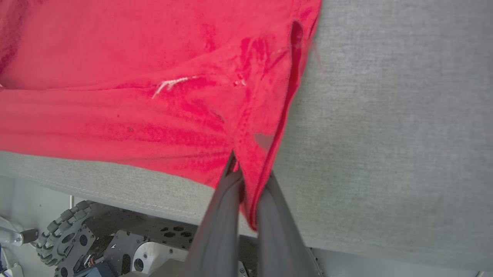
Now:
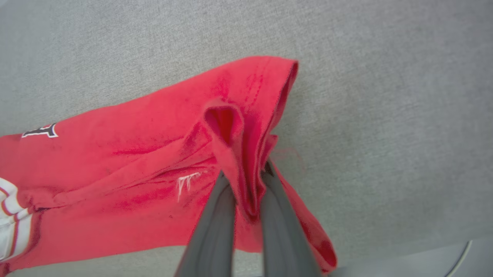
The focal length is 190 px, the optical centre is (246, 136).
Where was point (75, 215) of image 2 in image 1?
[136, 102]
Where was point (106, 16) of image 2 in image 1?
out of view
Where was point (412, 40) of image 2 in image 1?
out of view
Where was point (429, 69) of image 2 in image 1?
out of view
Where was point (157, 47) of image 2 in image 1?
out of view
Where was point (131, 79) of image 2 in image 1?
out of view
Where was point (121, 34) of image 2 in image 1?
out of view
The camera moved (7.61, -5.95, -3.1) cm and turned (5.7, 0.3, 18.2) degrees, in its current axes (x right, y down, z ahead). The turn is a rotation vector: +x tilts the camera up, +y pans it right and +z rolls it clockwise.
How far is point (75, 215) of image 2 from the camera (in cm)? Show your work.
In image 1: (136, 102)
Lens distortion: too large to triangulate
Depth: about 17.2 cm
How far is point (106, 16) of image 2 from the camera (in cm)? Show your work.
In image 1: out of view, so can't triangulate
Depth: about 20.1 cm
